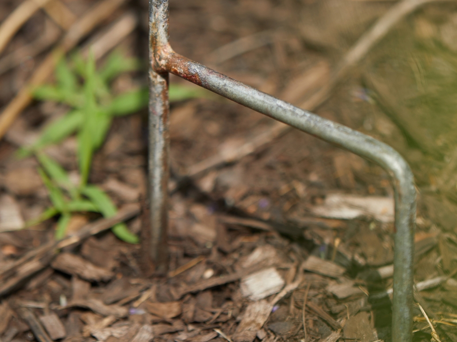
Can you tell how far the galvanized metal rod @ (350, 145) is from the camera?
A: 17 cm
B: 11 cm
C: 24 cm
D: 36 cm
D
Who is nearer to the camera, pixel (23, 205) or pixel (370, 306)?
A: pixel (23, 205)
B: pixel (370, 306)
B
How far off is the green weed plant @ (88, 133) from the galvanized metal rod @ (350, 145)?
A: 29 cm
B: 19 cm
B
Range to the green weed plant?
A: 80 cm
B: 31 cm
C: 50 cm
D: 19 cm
C
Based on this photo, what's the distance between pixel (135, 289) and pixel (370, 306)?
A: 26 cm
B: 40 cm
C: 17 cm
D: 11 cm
D
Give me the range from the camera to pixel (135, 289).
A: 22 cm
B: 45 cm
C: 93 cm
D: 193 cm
B
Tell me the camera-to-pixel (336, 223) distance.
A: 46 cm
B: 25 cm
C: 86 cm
A
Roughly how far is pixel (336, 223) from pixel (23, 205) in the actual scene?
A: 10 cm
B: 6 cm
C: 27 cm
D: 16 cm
D
